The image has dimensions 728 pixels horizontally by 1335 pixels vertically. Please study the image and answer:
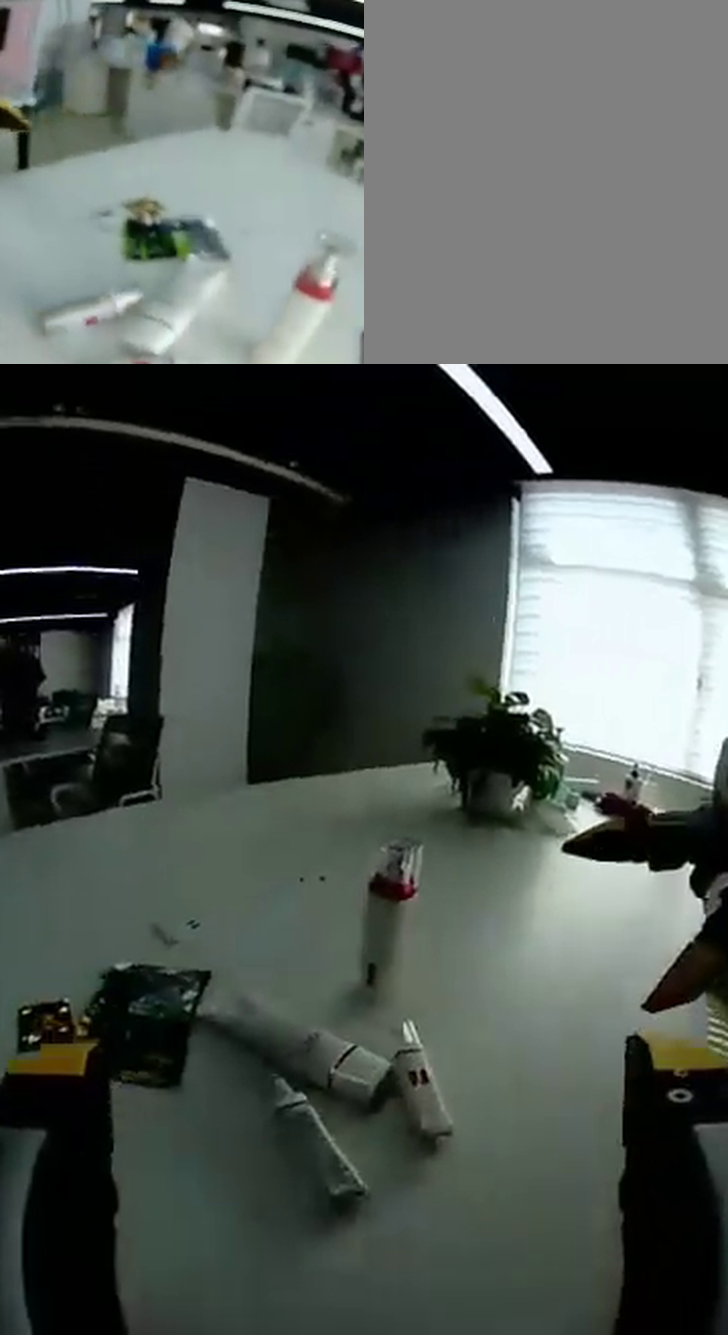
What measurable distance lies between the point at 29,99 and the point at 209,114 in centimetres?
225.0

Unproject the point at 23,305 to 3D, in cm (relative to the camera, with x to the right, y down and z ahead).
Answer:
(-18.1, 14.2, 31.8)

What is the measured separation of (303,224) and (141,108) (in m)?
2.604

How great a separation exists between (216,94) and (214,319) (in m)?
2.516

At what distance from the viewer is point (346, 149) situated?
250.9cm

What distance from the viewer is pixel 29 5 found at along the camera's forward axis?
57.2 cm

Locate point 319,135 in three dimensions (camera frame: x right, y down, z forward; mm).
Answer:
(1044, -351, 2276)

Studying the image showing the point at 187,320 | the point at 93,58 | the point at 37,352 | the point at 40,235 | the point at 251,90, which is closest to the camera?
the point at 37,352

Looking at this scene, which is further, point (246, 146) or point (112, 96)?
point (112, 96)

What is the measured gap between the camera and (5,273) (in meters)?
0.355

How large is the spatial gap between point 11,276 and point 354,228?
0.676 meters

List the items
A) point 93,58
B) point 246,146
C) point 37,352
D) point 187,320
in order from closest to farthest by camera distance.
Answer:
point 37,352, point 187,320, point 246,146, point 93,58

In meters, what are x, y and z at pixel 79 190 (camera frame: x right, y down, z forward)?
(-0.195, 0.016, 0.594)

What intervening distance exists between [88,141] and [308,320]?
2753 mm

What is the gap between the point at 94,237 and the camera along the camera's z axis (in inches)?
18.39

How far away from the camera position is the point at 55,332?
0.968 feet

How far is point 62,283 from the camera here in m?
0.368

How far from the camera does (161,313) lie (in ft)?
1.057

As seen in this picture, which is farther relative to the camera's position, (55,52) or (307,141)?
(55,52)

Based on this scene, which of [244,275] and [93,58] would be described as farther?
[93,58]

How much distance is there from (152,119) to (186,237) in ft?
8.528

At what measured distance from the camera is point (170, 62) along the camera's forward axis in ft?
9.943

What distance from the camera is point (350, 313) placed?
39.5 centimetres
